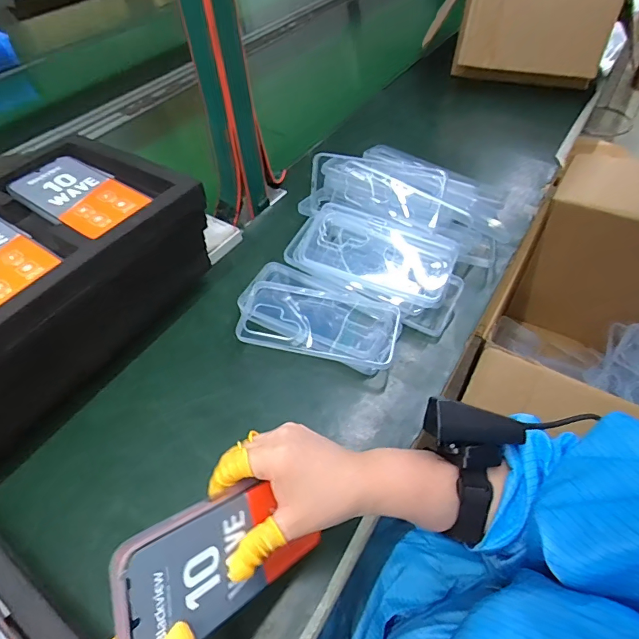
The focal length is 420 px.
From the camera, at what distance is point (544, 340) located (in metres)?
0.92

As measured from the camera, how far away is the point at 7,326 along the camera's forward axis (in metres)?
0.33

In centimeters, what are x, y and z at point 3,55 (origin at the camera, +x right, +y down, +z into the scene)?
(-80.2, -66.9, 106.6)

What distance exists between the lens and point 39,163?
0.49 m

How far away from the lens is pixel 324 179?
55.6cm

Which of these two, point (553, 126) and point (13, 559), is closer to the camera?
point (13, 559)

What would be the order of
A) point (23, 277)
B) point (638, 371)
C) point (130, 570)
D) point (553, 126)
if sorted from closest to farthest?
point (130, 570)
point (23, 277)
point (638, 371)
point (553, 126)

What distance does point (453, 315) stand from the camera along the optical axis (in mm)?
496

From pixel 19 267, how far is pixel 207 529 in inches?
11.48

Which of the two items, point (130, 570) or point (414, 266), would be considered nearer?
point (130, 570)

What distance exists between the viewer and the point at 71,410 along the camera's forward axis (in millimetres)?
451

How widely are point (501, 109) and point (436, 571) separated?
0.86m

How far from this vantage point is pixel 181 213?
16.92 inches

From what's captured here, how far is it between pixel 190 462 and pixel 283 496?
16.1 cm

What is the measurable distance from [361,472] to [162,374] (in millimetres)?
251

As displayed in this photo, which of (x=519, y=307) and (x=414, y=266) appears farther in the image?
(x=519, y=307)

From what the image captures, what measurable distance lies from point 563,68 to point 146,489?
96.4 centimetres

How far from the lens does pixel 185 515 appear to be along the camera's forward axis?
254 mm

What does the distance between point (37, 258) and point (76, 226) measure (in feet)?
0.16

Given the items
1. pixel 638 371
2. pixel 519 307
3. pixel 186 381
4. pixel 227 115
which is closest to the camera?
pixel 186 381

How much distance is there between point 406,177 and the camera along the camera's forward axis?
528 mm

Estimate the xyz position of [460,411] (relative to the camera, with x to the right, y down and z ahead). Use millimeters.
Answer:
(107, 70, 318)

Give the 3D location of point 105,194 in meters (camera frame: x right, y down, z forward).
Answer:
(-0.225, -0.131, 0.441)
